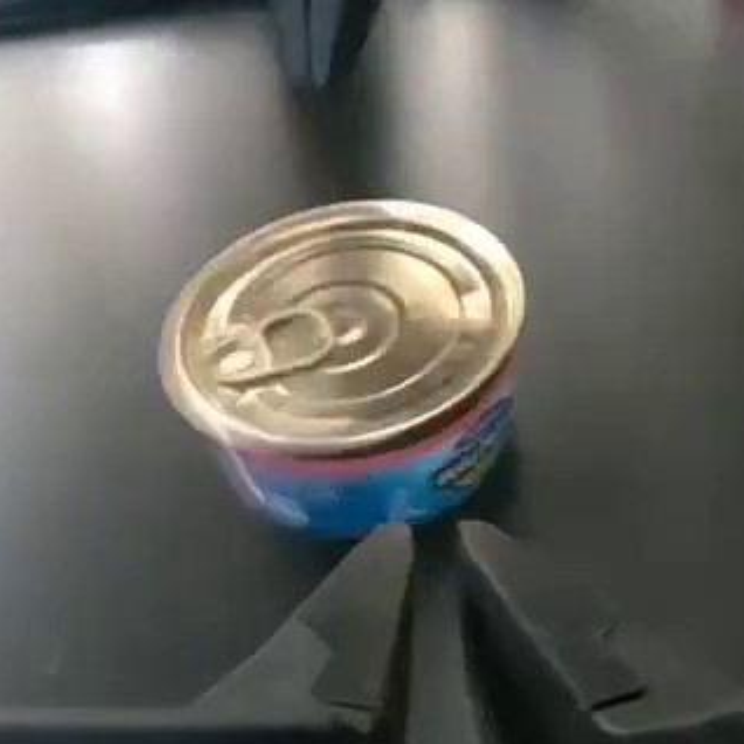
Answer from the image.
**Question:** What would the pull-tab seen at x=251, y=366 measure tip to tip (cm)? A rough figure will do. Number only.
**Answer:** 3

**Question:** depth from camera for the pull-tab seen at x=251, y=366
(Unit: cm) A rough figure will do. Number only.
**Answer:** 17

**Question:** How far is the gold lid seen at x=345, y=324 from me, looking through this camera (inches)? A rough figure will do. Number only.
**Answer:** 7

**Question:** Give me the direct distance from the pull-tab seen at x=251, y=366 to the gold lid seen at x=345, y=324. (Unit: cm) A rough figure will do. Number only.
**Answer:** 2

